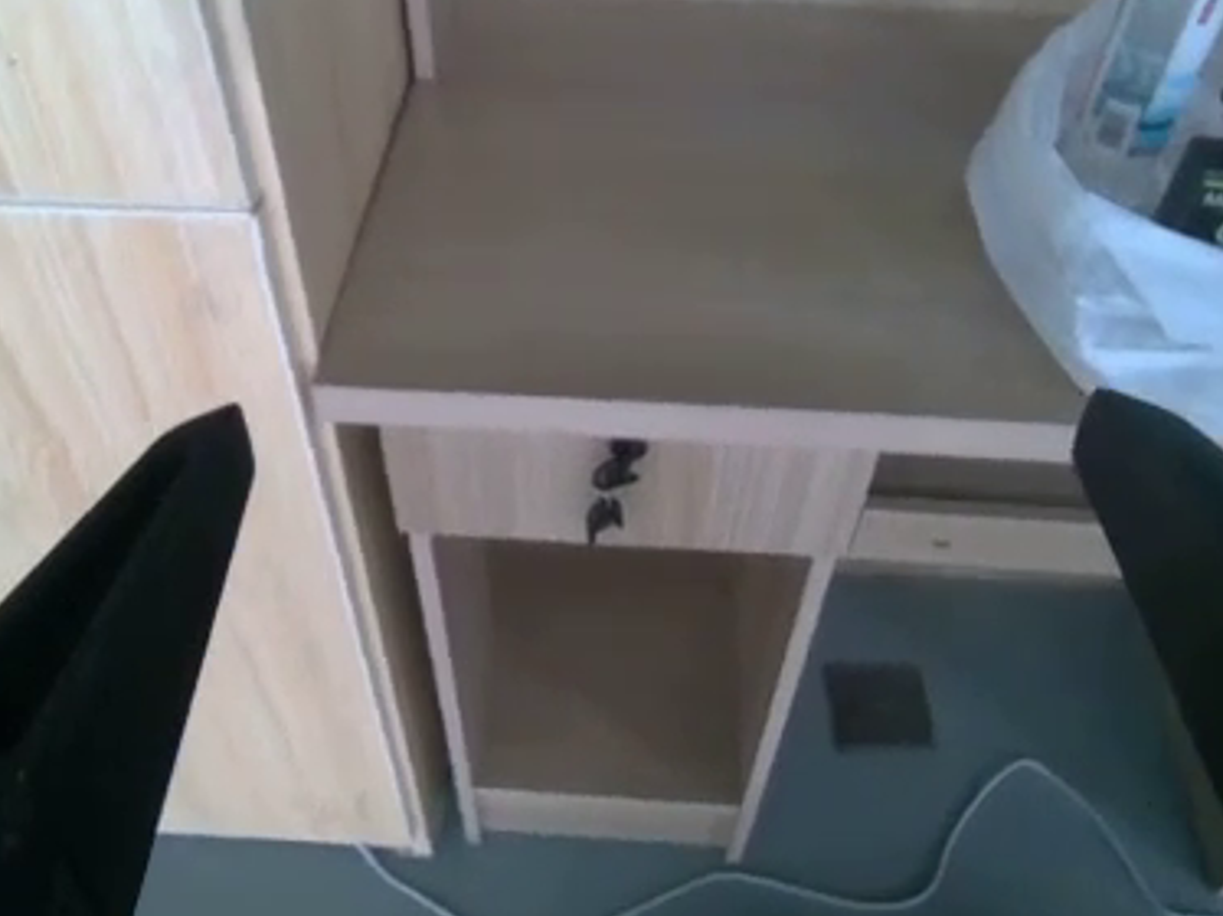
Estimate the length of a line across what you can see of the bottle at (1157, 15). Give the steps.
Actual size ≈ 5.1 cm
Opposite edges: (1123, 0), (1215, 42)
Size in the image = √((1215 − 1123)² + (42 − 0)²) = 101 px
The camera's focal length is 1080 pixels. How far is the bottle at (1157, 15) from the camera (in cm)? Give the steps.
Distance from the camera = focal length × actual size ÷ size in the image = 1080 × 5.1 ÷ 101 = 54.5 cm
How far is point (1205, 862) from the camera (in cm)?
98.5
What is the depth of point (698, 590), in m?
1.036
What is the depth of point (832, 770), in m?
1.031
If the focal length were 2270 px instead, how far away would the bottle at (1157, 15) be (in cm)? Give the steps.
Distance from the camera = focal length × actual size ÷ size in the image = 2270 × 5.1 ÷ 101 = 114.6 cm
